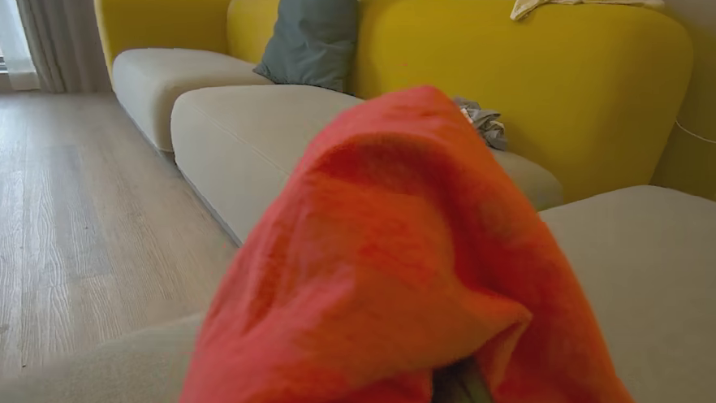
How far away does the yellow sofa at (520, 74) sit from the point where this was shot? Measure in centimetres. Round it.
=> 91
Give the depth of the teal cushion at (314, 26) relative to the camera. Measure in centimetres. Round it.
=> 139
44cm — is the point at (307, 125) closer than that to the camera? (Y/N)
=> N
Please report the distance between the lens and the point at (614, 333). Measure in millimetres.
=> 315
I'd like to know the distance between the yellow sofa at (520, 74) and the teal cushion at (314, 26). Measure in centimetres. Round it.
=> 75
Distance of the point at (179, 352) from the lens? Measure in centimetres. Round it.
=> 31
